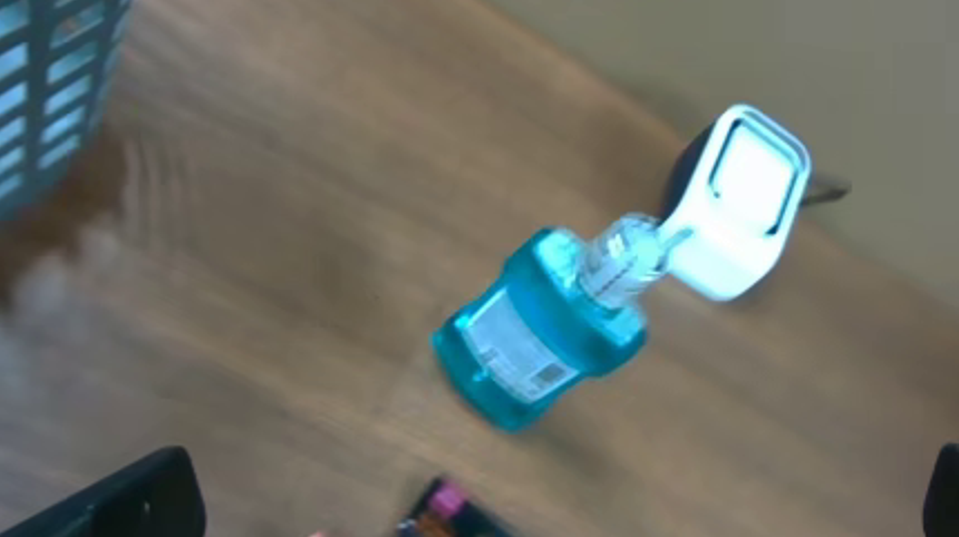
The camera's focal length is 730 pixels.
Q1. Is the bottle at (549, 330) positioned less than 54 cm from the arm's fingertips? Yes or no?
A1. Yes

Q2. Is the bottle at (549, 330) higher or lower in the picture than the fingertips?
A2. Higher

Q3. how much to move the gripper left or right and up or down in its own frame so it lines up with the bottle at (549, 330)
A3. 0.8 cm left, 12.8 cm down

